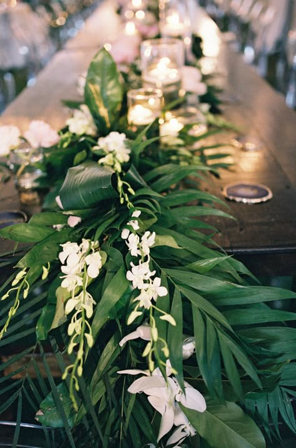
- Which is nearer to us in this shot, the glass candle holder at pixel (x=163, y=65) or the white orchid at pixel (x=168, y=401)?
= white orchid
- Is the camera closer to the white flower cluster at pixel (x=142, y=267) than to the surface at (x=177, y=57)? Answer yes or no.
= Yes
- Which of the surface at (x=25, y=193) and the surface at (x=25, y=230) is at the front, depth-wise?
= surface at (x=25, y=230)
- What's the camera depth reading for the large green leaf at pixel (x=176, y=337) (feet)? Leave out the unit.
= 3.6
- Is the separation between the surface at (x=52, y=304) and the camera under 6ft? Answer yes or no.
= Yes
